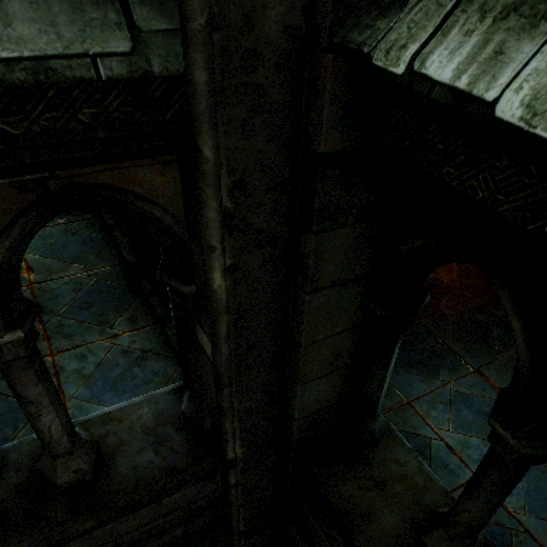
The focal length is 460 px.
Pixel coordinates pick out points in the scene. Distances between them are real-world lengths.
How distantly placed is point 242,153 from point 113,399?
3.54 meters

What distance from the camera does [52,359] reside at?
4.95 metres

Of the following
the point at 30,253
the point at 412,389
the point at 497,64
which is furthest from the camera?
the point at 30,253

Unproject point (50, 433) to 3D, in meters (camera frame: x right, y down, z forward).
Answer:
(-1.25, 0.93, 2.58)

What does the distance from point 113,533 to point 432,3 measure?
11.5ft

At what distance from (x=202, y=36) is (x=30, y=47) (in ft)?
1.54

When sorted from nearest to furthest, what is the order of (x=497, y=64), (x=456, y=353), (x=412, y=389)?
(x=497, y=64) < (x=412, y=389) < (x=456, y=353)

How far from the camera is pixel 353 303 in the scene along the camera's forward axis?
2380 mm

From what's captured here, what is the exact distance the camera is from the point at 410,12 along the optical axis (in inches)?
60.8

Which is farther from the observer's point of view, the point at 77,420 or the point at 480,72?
the point at 77,420

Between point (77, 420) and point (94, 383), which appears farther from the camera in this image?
point (94, 383)

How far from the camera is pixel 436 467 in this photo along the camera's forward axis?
383 cm

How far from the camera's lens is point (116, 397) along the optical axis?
4.53 m

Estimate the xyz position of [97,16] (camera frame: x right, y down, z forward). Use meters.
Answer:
(-0.50, -0.72, 1.51)

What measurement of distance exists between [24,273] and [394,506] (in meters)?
5.45

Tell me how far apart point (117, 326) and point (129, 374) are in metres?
0.80

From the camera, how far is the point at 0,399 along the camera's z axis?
4.50 m

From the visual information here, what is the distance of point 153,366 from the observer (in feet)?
16.0

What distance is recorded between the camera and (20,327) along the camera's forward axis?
2.11 metres

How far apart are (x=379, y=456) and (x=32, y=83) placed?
9.07 ft

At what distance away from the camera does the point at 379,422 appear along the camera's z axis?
3027 millimetres

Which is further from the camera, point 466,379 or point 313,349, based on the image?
point 466,379

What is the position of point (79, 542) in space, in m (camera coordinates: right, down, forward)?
(-1.31, 1.84, 2.96)
